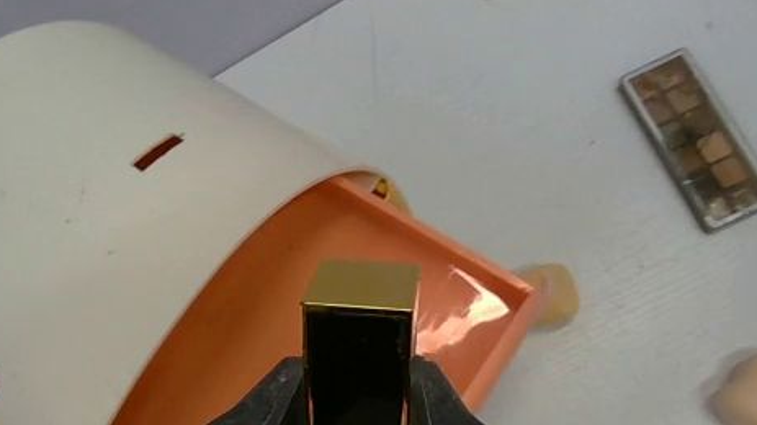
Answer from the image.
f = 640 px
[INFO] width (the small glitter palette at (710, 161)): 5.6 cm
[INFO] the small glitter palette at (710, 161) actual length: 12.8 cm
